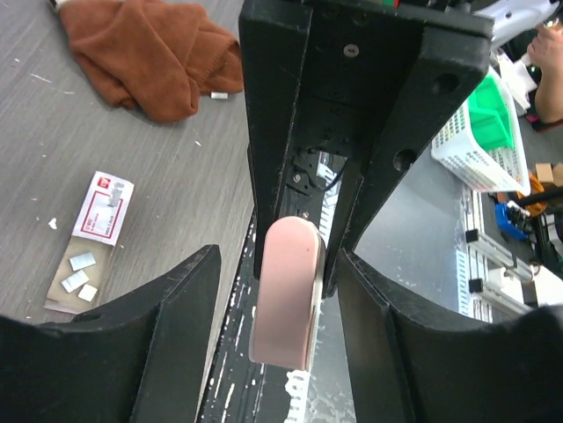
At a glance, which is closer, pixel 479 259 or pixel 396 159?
pixel 396 159

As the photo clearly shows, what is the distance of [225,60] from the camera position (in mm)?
441

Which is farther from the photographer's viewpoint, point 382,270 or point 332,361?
point 382,270

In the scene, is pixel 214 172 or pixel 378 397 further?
pixel 214 172

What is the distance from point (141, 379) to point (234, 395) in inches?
13.37

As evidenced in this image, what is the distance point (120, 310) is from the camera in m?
0.077

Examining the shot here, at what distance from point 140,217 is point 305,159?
0.254 m

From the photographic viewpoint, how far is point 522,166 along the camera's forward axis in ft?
2.684

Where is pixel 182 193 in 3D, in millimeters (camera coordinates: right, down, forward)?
(-115, -23, 400)

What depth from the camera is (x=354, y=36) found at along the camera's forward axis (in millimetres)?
115

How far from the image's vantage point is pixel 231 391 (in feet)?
1.192

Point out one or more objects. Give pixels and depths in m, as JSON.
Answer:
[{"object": "stapler", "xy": [286, 291], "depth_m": 0.137}, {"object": "red label", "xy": [104, 207], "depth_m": 0.334}, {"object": "rust-brown cloth", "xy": [149, 53], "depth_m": 0.371}]

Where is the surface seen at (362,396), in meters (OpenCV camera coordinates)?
(0.024, 0.054, 0.101)

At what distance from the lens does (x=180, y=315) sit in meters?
0.091

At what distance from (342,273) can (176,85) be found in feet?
1.107

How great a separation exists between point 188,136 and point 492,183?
2.342ft

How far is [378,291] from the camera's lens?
0.310 feet

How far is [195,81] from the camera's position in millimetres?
416
